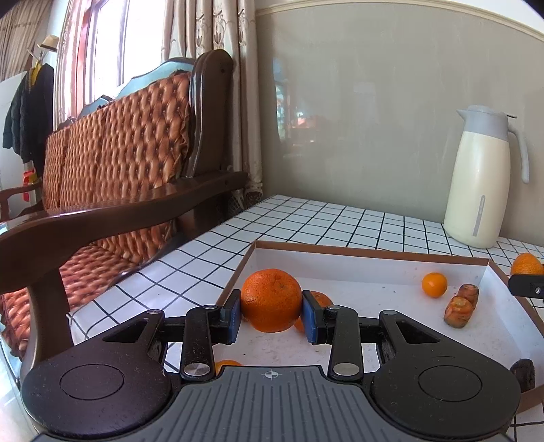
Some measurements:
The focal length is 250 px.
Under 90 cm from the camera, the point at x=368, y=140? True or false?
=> True
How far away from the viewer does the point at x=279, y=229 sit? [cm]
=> 47.0
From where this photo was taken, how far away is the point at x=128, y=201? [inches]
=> 15.1
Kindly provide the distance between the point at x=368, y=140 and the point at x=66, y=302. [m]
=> 0.702
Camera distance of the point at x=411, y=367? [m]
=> 0.056
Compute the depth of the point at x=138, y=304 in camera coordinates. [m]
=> 0.268
